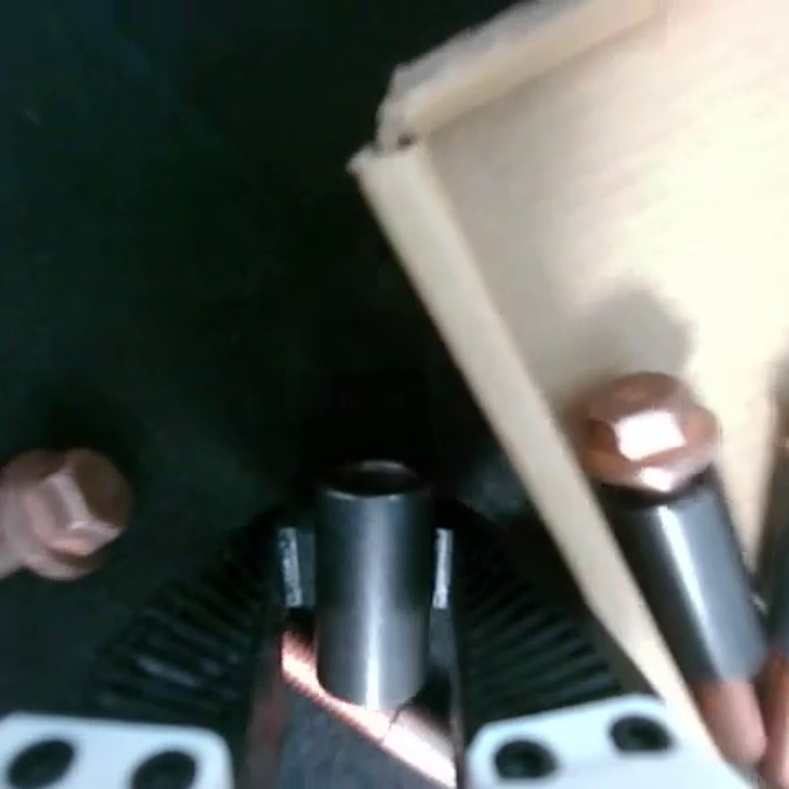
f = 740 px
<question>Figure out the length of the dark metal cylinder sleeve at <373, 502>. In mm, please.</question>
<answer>That's around 39 mm.</answer>
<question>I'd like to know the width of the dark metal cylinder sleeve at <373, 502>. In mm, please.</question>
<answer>Around 19 mm across.</answer>
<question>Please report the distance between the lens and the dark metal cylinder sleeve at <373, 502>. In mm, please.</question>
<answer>Roughly 110 mm.</answer>
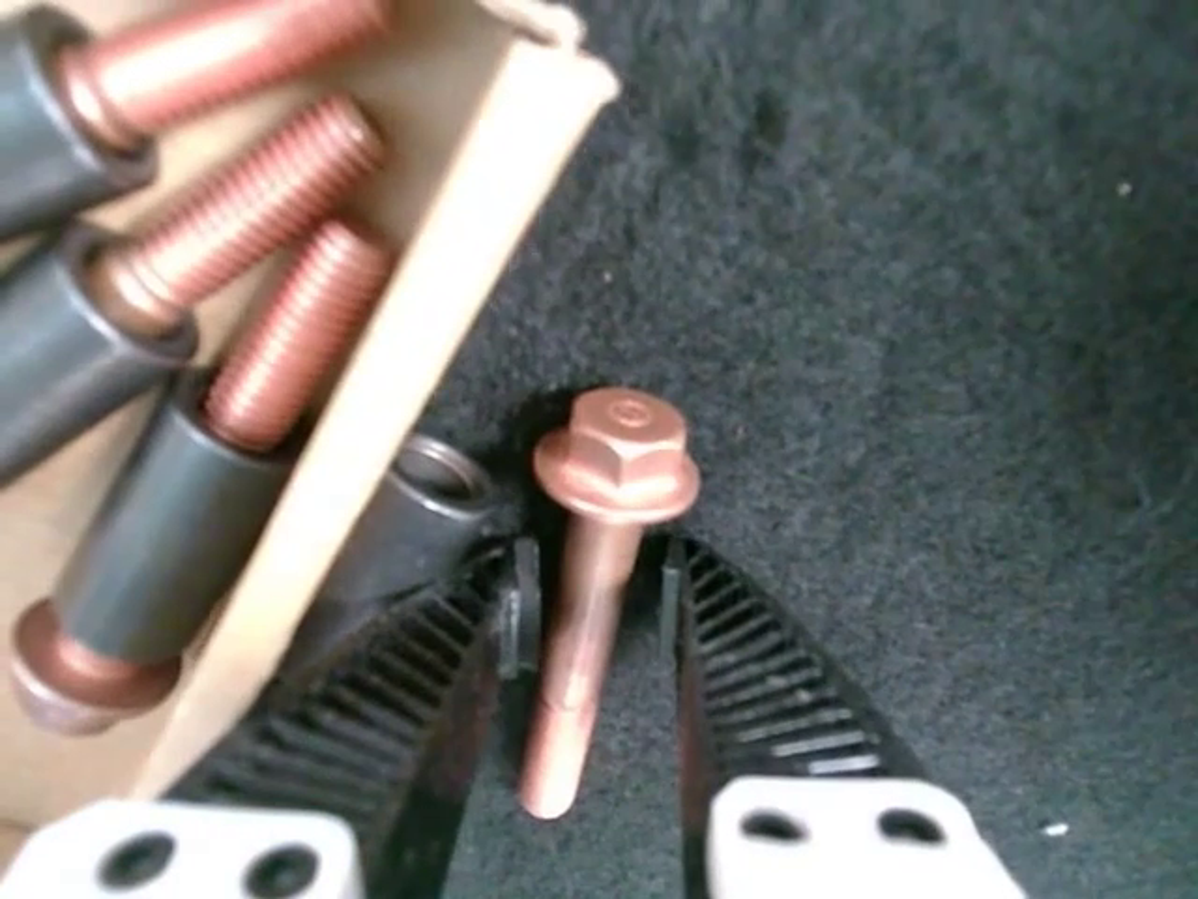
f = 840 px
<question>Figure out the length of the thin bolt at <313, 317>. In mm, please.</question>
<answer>That's around 33 mm.</answer>
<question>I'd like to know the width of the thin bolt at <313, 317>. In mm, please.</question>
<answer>Around 11 mm across.</answer>
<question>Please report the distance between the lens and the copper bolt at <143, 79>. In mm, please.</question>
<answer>Roughly 95 mm.</answer>
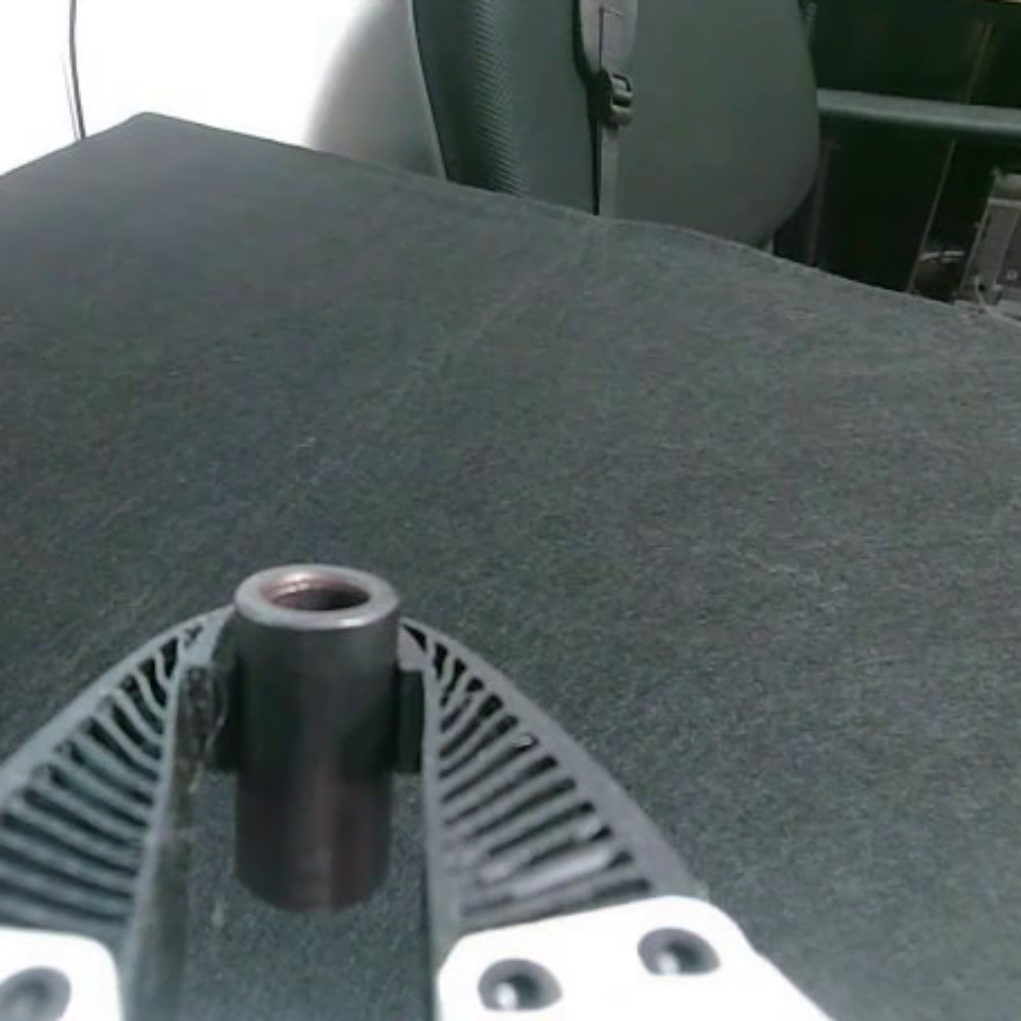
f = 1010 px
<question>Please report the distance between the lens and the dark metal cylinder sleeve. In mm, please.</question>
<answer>Roughly 117 mm.</answer>
